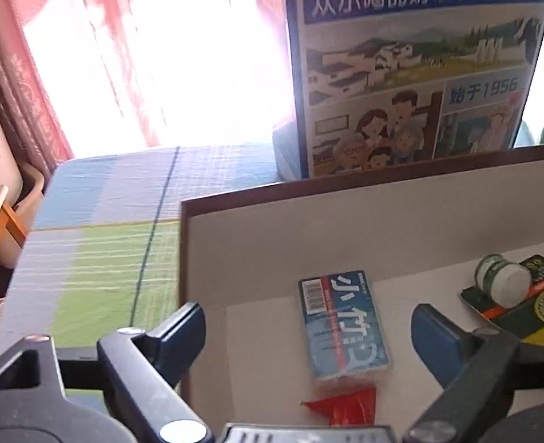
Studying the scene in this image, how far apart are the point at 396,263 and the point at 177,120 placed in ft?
4.04

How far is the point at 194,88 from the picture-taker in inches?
53.01

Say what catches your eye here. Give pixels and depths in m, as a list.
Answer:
- checked tablecloth (102, 243): 0.388 m
- blue dental-floss pack (345, 329): 0.272 m
- red scrap (345, 406): 0.240 m
- brown box (433, 180): 0.252 m
- small green-and-white salve jar (502, 274): 0.268 m

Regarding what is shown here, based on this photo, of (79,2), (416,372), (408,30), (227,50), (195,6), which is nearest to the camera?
(408,30)

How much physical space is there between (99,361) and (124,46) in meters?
1.26

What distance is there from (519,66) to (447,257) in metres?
0.17

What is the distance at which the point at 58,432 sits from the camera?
0.06 m

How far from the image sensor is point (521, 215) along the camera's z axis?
290mm

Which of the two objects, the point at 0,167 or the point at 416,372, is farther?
the point at 0,167

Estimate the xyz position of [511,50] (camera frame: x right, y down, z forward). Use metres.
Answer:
(0.188, -0.135, 0.280)

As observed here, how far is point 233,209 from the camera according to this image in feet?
0.82

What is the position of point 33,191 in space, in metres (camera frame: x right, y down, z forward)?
(-0.814, -0.093, 1.285)

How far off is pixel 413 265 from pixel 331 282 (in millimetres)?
72

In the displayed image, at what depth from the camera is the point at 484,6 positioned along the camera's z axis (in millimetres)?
245

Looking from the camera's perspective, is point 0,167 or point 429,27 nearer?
point 429,27

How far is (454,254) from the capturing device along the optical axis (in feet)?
1.03

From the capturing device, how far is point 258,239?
0.27m

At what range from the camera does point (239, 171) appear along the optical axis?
1.421 feet
